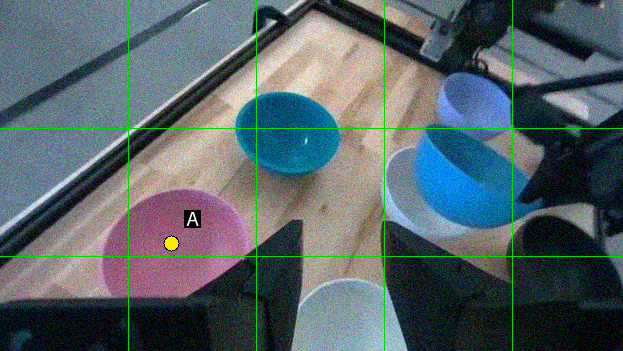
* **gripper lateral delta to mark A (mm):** left 195
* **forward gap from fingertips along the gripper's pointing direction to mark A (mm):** 255
